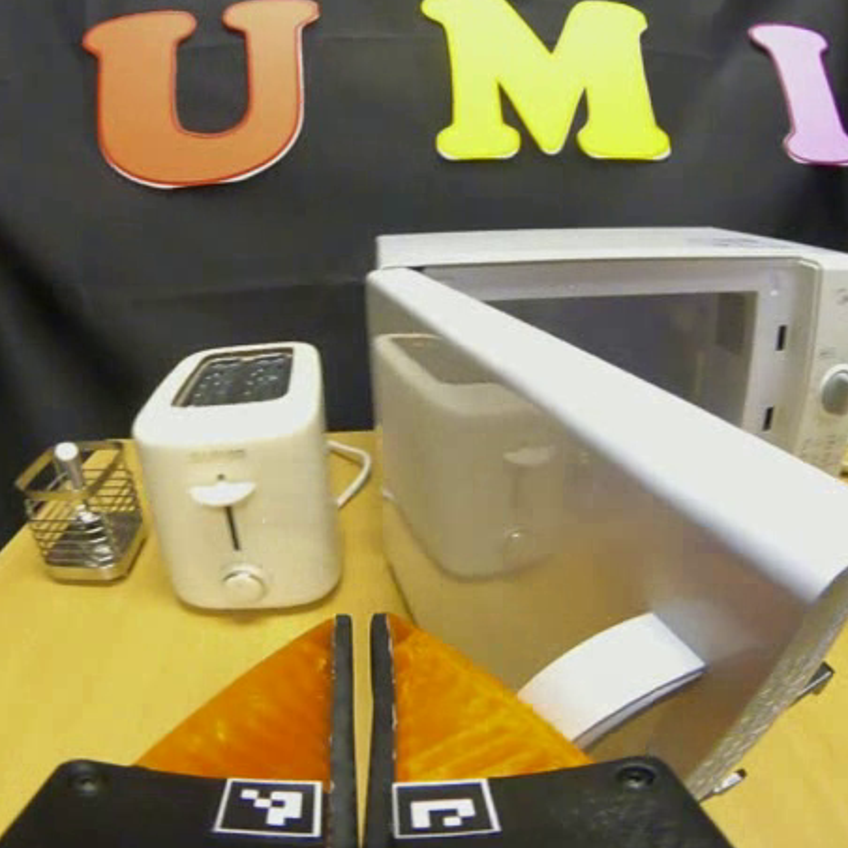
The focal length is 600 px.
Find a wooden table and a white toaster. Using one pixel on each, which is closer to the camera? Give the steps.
Wooden table: at (29, 696), depth ≈ 27.1 cm
White toaster: at (235, 473), depth ≈ 33.9 cm
Compare the depths: 27.1 < 33.9
Answer: wooden table
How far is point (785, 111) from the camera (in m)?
0.711
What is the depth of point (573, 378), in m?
0.169
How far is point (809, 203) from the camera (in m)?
0.742
